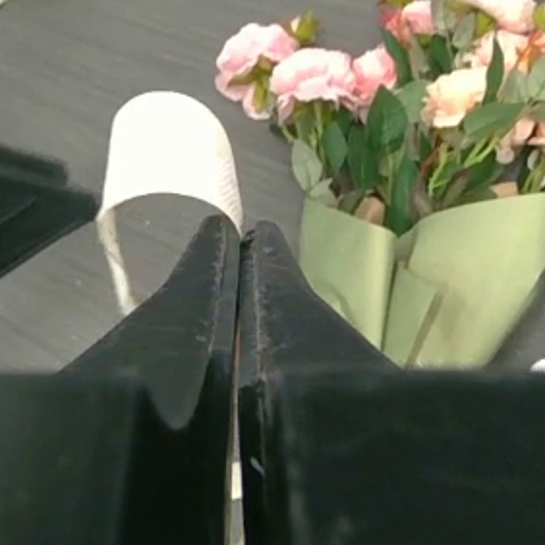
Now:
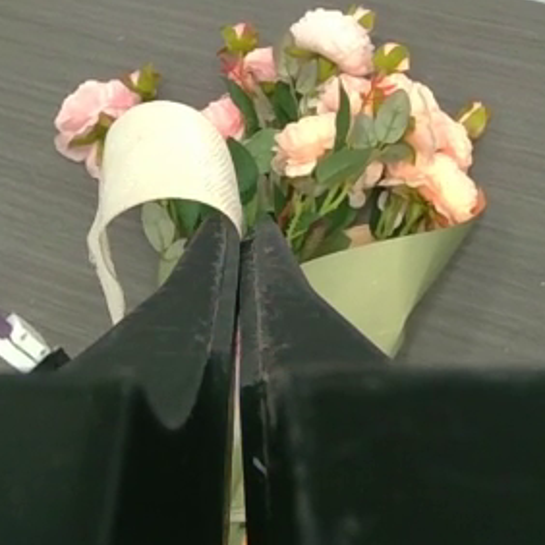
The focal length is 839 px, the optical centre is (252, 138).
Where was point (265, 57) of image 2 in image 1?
[424, 9]
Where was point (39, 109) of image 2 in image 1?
[200, 54]
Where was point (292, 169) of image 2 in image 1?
[440, 120]
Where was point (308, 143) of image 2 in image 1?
[457, 96]
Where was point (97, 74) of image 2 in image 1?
[258, 20]
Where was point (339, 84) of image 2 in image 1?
[495, 39]
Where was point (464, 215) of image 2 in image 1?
out of view
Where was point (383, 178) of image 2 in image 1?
[533, 136]
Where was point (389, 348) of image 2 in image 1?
[528, 304]
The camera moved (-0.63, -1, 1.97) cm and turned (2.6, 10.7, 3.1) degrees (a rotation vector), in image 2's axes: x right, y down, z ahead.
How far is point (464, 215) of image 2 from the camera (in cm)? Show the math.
Match in image 1: out of view, so can't triangulate
Estimated depth ≈ 58.8 cm
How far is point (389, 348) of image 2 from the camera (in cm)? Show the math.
Match in image 1: (528, 304)
Lens distortion: small
Corrected for the turn = (528, 304) rotated by (-2.6, -10.7, -3.1) degrees = (374, 325)
Parallax in y = 325 − 348 = -23 px
Pixels from centre = 325 − 138 = 187 px
Depth = (focal length × move down − pixels from centre × move ahead) / parallax = (839 × (-1) − 187 × 1.97) / (-23) = (-839 − 368.39) / (-23) = -1207.39 / (-23) = 52.5 cm
